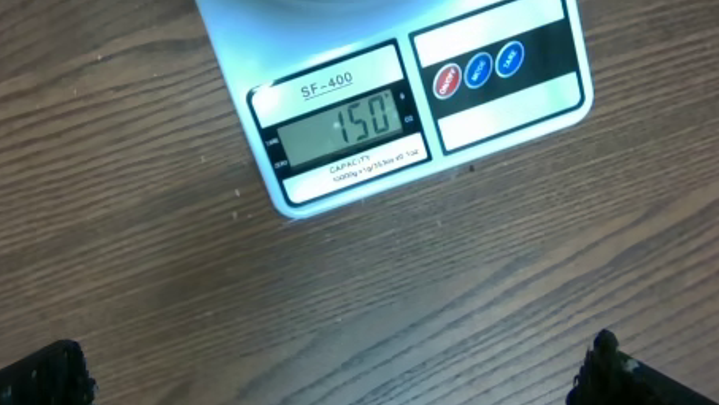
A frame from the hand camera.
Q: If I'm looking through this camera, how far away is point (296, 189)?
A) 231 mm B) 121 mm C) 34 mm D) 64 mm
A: A) 231 mm
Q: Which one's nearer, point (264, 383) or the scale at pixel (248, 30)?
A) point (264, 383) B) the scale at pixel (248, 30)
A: B) the scale at pixel (248, 30)
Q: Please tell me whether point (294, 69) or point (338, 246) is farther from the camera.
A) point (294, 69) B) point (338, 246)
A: B) point (338, 246)
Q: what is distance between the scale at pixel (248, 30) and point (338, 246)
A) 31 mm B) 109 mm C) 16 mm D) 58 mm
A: B) 109 mm
